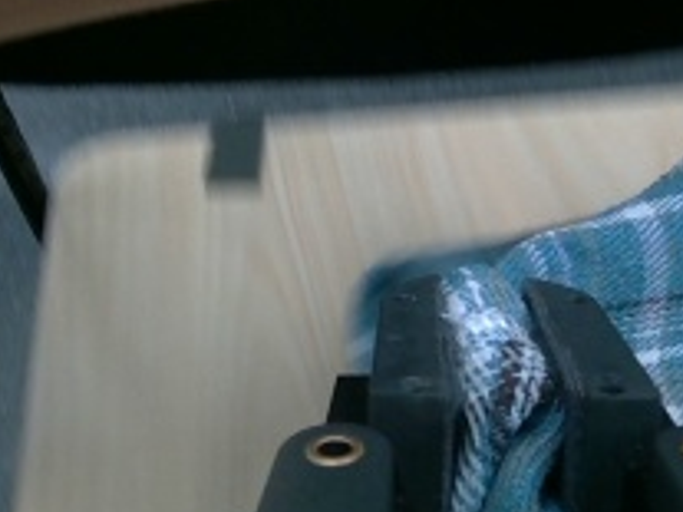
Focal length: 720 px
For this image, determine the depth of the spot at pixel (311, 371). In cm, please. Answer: 22.0 cm
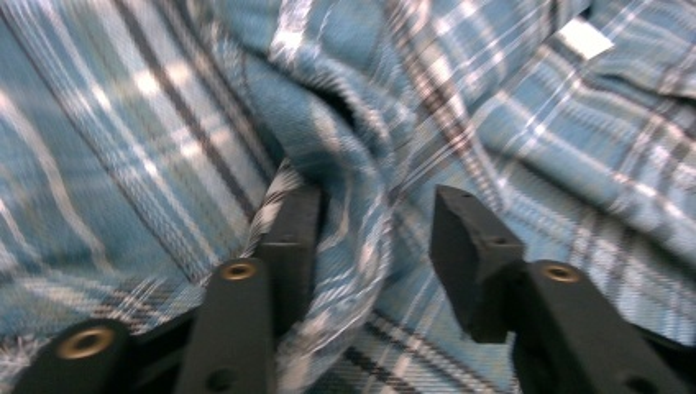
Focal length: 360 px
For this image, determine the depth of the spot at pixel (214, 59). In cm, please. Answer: 9.8 cm
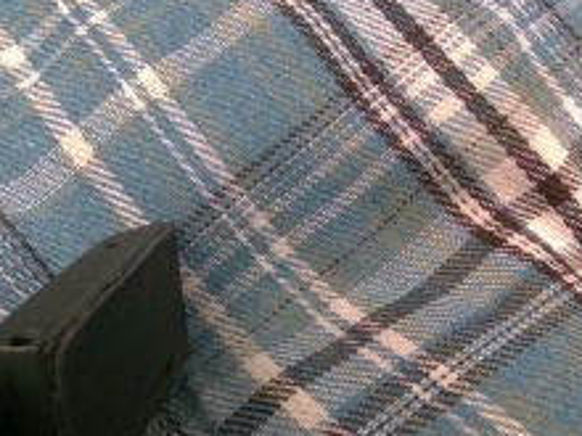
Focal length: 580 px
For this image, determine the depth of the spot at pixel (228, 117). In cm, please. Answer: 10.7 cm
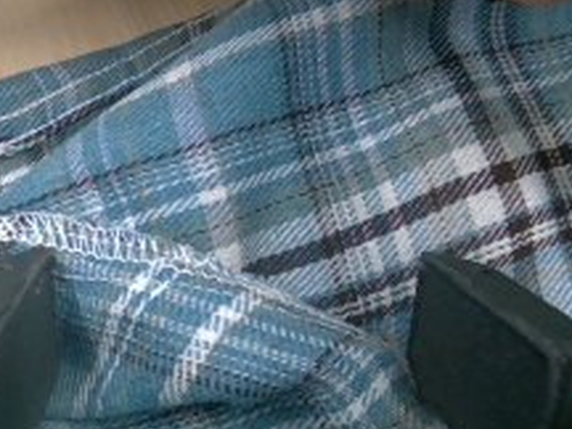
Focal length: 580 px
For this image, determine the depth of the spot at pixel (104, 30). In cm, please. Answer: 14.9 cm
